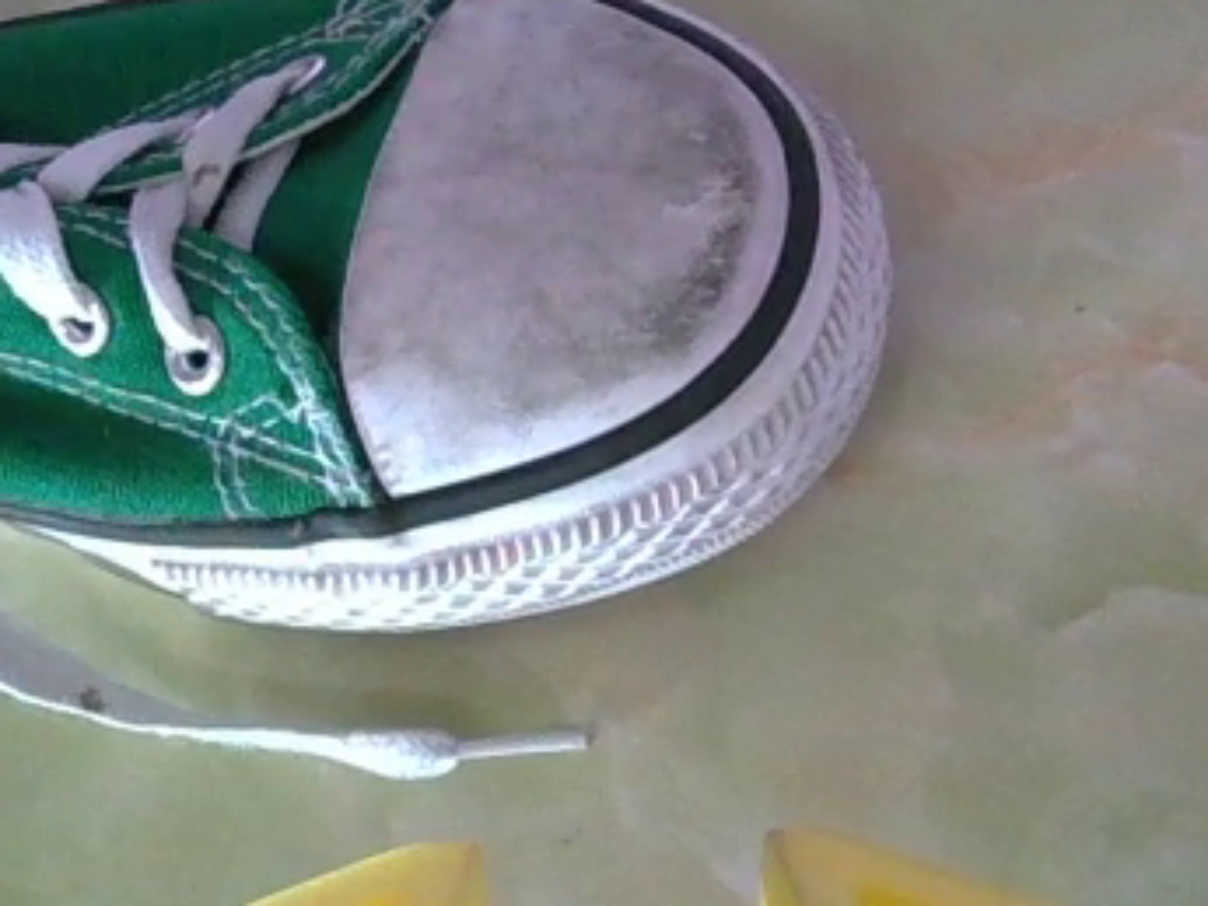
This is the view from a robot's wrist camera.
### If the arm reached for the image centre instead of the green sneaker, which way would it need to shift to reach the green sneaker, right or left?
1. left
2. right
1. left

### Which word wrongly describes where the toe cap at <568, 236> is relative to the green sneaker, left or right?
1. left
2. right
1. left

